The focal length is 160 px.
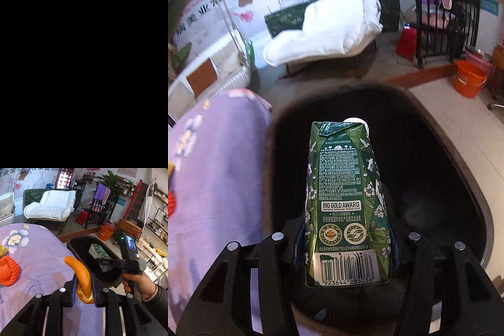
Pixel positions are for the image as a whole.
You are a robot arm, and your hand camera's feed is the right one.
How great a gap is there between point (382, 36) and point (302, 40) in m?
1.447

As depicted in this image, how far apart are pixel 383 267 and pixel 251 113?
11.10 inches

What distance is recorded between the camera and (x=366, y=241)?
8.1 centimetres

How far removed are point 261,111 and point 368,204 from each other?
280 mm

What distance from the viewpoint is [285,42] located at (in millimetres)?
876

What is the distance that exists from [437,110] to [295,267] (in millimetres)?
1199

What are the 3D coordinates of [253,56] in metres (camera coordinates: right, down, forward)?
(-1.221, -1.582, 1.632)

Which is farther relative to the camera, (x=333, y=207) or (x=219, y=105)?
(x=219, y=105)

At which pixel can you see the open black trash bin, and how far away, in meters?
(469,186), 0.113 meters

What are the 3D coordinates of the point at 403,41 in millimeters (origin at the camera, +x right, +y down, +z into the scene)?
(578, -1138, 995)

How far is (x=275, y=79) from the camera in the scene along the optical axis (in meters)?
1.332

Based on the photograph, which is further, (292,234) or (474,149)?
(474,149)

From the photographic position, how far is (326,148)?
0.117m

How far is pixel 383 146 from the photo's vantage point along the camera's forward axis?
1.017 feet

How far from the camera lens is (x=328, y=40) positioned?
0.753 metres

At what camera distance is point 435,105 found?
3.026 ft

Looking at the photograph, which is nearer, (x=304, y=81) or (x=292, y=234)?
(x=292, y=234)

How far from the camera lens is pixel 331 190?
0.098 metres

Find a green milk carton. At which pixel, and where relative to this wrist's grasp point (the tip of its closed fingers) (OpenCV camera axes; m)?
[346,202], offset (-0.004, -0.016, -0.036)
